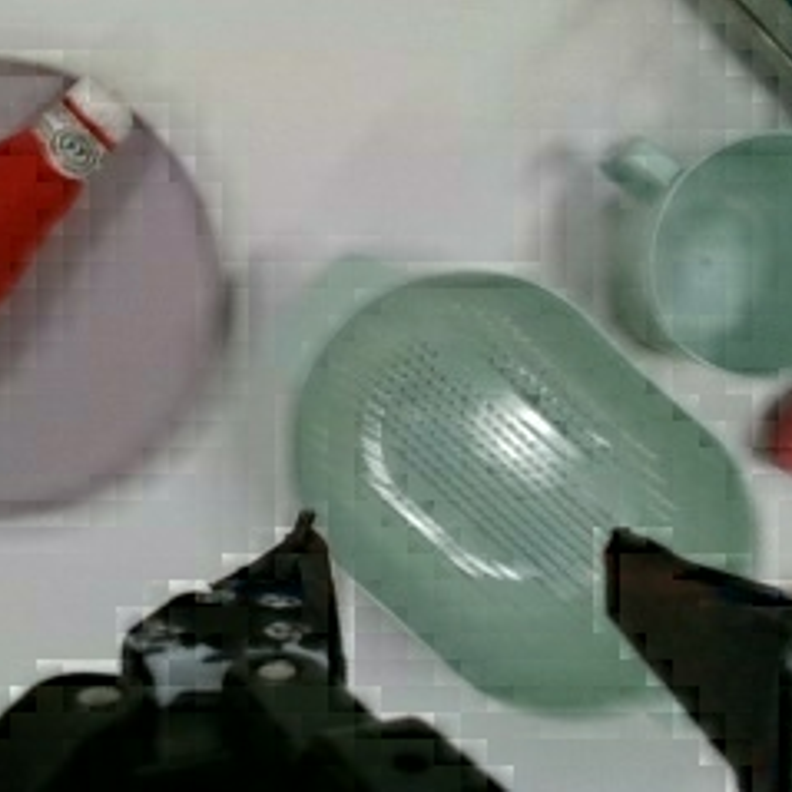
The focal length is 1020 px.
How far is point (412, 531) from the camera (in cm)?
56.7
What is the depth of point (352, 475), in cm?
56.5
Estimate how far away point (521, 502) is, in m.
0.570
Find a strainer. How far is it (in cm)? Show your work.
Position in the image: (511, 478)
Edge pixels: (401, 619), (631, 367)
Apparent span = √((631 − 401)² + (619 − 367)²) = 341 px
Physical span ≈ 18.6 cm
Distance = focal length × physical span / apparent span = 1020 × 18.6 / 341 = 55.6 cm
